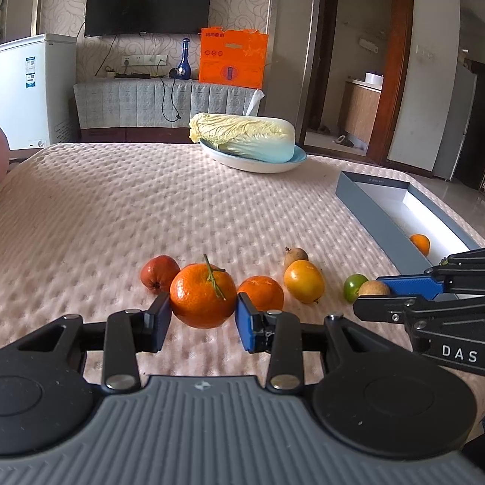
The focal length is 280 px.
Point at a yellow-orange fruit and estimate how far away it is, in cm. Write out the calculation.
Pixel: (303, 280)
Endpoints: (291, 295), (318, 268)
Apparent size = sqrt((318 - 291)^2 + (295 - 268)^2) = 38 px
True size ≈ 3.2 cm
Distance from the camera = focal length * true size / apparent size = 280 * 3.2 / 38 = 23.6 cm
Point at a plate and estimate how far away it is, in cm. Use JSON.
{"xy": [253, 164], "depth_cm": 43.5}
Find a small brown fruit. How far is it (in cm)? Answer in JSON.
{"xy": [296, 255], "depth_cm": 25.0}
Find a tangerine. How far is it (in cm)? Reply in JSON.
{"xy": [260, 293], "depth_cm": 19.7}
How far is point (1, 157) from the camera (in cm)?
33.1
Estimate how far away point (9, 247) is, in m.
0.248
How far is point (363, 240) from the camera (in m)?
0.319
